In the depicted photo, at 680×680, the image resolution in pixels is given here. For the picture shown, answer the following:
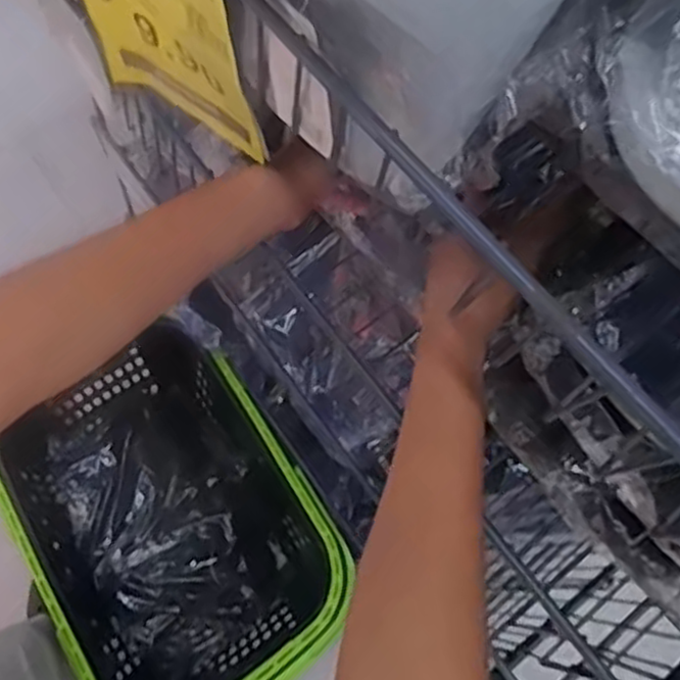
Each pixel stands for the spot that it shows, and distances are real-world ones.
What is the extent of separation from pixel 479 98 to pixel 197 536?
95.6 centimetres

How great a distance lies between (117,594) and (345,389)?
1.658ft

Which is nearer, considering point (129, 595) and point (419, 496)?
point (419, 496)

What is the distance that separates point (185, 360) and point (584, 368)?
0.973 metres

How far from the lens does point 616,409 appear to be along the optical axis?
0.509 m

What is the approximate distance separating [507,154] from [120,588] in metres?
0.865

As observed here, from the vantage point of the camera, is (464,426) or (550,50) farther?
(464,426)

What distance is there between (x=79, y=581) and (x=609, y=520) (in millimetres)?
809

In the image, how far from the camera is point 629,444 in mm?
513

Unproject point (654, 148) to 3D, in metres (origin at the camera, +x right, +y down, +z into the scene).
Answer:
(0.111, -0.070, 0.266)

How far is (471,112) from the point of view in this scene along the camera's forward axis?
0.291 metres

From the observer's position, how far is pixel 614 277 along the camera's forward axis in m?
0.491

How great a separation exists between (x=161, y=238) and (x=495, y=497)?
2.226ft

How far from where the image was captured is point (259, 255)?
86.0 centimetres

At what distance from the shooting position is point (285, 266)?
85.6cm

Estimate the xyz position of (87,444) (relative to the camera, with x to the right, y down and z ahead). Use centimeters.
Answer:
(-41.9, 16.9, 120.5)

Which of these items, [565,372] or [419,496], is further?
[565,372]

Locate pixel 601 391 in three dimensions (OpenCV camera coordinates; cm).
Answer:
(16.5, 2.8, 50.9)

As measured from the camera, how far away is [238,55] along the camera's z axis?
0.355 meters

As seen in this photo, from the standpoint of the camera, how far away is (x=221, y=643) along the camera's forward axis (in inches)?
45.84

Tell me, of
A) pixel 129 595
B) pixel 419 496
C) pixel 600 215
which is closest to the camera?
pixel 419 496

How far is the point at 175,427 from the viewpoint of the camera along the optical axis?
129.5 cm

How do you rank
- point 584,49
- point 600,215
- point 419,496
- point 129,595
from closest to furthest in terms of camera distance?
1. point 584,49
2. point 419,496
3. point 600,215
4. point 129,595
